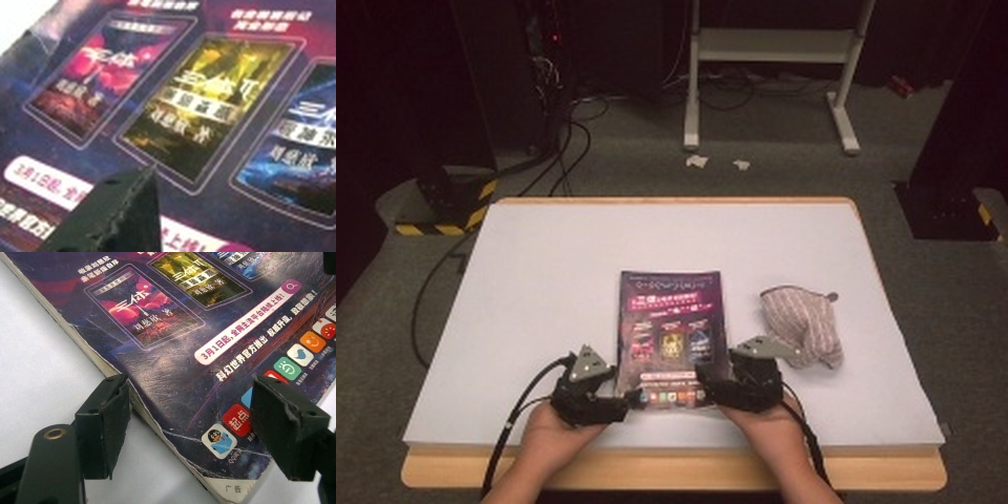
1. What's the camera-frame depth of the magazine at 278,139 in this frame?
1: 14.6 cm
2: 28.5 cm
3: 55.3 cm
1
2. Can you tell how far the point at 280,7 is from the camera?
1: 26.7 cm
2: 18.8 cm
2
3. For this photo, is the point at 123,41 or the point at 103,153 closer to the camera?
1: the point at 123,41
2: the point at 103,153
2
